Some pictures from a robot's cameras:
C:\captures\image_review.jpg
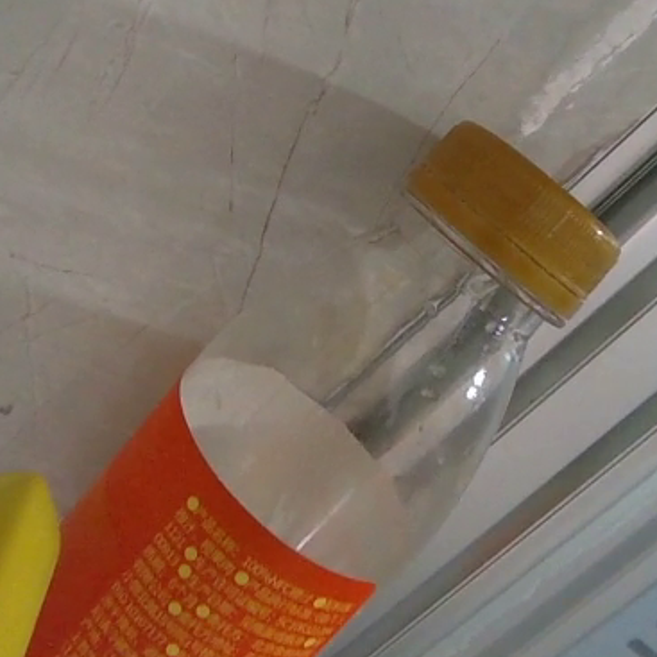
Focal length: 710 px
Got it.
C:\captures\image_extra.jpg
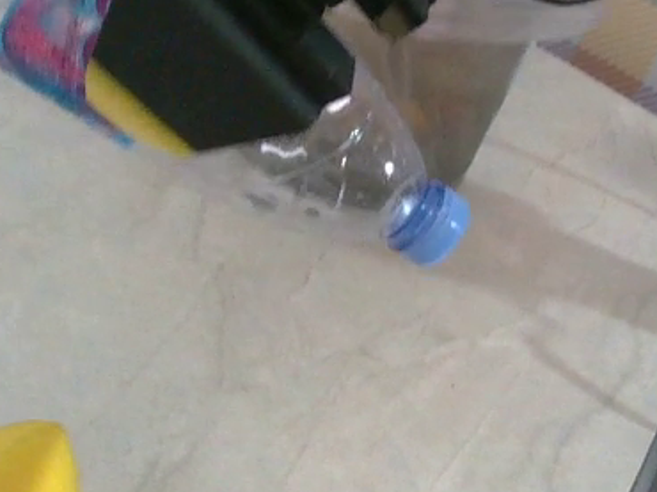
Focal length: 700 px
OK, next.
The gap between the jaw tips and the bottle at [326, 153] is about 6 inches.
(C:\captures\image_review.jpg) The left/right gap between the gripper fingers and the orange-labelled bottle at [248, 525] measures 1 inch to the left.
